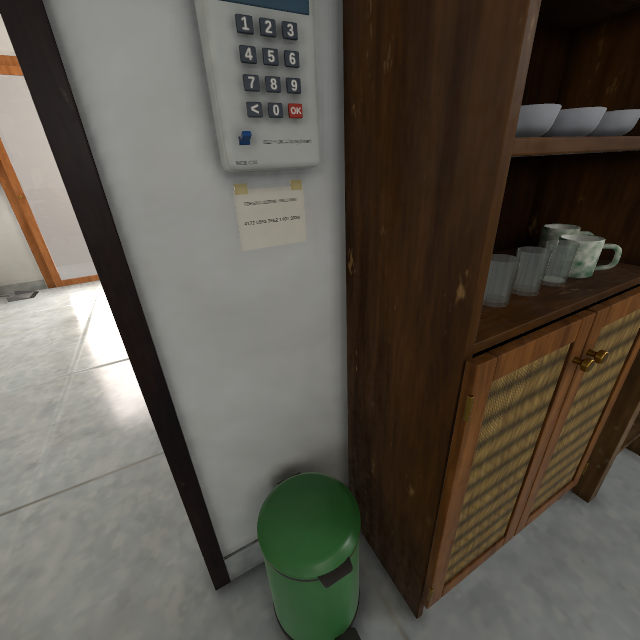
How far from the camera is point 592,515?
1075 millimetres

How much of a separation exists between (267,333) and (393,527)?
24.68 inches

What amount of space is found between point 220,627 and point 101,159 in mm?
1152

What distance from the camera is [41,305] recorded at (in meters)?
3.181

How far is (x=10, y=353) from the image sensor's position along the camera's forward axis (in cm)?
230.7

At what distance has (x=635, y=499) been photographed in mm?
1117

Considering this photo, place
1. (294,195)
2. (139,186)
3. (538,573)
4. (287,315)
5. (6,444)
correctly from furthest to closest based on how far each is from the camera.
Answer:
1. (6,444)
2. (538,573)
3. (287,315)
4. (294,195)
5. (139,186)

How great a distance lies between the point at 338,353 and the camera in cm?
83.3

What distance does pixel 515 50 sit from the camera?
0.323 metres

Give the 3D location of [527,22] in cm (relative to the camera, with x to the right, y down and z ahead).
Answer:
(20.7, -29.7, 31.2)

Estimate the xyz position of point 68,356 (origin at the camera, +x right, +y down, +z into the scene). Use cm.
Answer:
(-179.2, 26.0, 222.6)

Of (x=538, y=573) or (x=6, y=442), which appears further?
(x=6, y=442)

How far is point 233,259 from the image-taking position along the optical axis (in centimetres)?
61.1

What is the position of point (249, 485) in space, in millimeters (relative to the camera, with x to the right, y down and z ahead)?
(-193, 453, 856)

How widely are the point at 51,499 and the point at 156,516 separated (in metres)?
0.463

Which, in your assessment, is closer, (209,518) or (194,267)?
(194,267)

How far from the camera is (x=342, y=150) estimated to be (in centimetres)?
63.4

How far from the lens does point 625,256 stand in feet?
2.630

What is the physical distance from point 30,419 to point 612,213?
256.1 cm

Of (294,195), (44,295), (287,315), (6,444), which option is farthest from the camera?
(44,295)

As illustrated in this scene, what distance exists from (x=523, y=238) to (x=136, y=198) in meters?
1.076

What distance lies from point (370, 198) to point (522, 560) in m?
1.169

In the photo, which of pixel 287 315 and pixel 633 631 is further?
pixel 633 631
